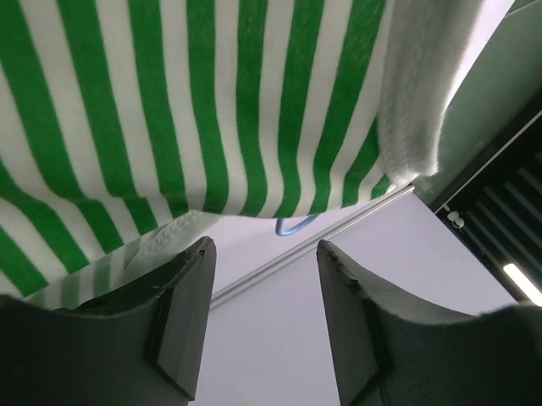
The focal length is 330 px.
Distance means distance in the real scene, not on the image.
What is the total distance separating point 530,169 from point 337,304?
234.2 centimetres

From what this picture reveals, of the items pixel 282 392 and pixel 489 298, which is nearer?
pixel 282 392

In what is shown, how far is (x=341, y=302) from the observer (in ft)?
0.344

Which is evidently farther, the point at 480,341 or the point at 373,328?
the point at 373,328

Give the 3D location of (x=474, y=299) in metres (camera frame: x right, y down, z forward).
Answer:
(0.562, 0.258, 0.907)

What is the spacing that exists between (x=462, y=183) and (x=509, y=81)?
0.881 m

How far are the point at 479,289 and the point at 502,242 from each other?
68.28 inches

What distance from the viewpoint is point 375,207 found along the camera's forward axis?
102.6cm

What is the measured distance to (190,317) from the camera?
10.1cm

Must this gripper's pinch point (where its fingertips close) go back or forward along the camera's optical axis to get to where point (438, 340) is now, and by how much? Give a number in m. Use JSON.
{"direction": "back", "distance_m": 0.101}

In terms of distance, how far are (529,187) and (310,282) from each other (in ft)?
5.878

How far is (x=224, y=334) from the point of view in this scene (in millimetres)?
884

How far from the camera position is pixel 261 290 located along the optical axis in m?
0.934

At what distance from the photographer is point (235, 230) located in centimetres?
64.6

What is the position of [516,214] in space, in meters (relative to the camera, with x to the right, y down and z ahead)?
(1.578, 0.054, 2.111)

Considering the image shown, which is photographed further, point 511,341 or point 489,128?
point 489,128

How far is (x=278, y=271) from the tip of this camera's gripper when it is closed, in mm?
826

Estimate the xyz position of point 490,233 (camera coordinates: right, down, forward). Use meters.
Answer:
(1.582, 0.195, 2.365)

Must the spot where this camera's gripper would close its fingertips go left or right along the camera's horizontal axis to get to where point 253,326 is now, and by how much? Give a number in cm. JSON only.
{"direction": "left", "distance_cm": 4.8}

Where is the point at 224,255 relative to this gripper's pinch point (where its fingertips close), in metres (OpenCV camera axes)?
(-0.101, 0.089, 0.570)

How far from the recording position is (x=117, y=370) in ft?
0.189

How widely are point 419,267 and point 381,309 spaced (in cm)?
97.6

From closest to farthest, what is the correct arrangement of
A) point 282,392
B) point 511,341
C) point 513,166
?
point 511,341 < point 282,392 < point 513,166

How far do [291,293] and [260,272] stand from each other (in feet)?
0.345

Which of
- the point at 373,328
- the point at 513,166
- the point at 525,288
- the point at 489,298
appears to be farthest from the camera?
the point at 525,288

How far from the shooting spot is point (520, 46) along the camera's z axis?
1.255 metres

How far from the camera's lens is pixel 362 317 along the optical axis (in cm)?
8.2
